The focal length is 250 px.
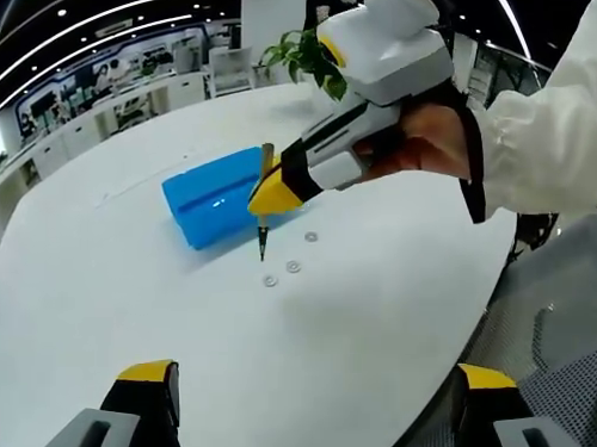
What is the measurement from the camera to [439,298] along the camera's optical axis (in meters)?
0.239

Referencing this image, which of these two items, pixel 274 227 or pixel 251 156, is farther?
pixel 251 156

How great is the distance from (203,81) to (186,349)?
2.635 meters

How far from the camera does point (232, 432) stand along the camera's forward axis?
14.7 cm

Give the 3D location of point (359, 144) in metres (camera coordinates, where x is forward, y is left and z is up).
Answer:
(0.152, -0.038, 0.051)

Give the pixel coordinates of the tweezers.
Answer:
[262, 234]

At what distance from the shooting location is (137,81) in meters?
3.361

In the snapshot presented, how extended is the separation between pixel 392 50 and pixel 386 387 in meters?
0.249

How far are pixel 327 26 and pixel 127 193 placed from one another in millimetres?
470

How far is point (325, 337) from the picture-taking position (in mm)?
214

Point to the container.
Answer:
(209, 204)

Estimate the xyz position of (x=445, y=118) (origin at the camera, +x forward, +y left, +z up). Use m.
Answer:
(0.137, -0.096, 0.072)

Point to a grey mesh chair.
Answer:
(567, 328)

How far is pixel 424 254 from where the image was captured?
28.8cm

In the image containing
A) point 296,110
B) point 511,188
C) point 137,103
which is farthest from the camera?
point 137,103

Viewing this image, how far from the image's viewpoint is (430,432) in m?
0.136

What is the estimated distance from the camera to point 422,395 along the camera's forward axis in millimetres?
163

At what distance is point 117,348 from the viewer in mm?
195

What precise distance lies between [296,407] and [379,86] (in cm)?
23.7

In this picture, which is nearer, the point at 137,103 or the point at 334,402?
the point at 334,402
